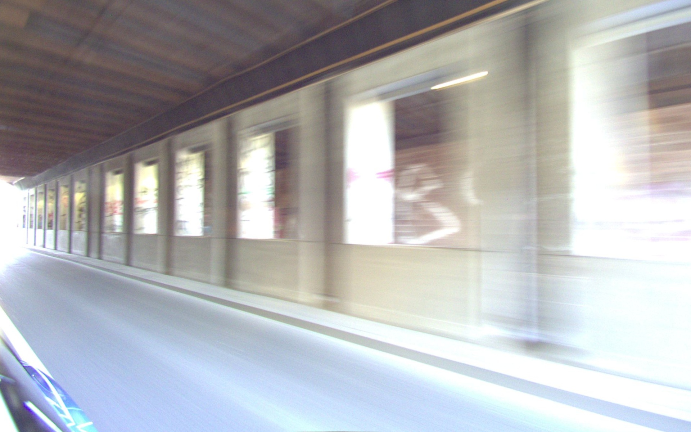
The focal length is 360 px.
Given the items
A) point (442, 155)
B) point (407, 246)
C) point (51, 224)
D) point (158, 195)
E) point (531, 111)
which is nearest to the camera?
point (531, 111)

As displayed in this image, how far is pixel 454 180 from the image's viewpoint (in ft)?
36.5

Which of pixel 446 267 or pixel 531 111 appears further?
pixel 446 267

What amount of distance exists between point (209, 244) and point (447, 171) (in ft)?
24.1

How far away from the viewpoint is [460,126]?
436 centimetres

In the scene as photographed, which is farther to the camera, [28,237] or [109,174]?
[28,237]

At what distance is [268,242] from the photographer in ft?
23.0

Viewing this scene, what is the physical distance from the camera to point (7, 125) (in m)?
11.5

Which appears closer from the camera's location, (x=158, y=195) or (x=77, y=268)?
(x=158, y=195)

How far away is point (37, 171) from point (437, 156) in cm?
2196

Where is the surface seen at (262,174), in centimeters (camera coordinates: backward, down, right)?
(-796, -87, -171)

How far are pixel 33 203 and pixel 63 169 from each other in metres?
10.5

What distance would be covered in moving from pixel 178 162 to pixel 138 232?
3.64 metres

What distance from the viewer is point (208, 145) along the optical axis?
906cm

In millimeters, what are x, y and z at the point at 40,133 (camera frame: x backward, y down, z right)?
(-13263, -2909, -11055)

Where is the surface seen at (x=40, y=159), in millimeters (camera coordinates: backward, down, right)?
(-16589, -2478, -13861)

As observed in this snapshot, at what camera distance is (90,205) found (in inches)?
616

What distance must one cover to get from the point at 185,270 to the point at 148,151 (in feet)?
14.0

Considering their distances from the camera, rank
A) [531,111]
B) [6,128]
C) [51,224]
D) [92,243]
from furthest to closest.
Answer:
[51,224], [92,243], [6,128], [531,111]

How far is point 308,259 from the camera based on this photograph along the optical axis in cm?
624

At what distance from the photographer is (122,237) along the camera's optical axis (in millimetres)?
12450

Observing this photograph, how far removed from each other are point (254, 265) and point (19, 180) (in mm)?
29503

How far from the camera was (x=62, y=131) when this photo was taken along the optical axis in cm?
1297
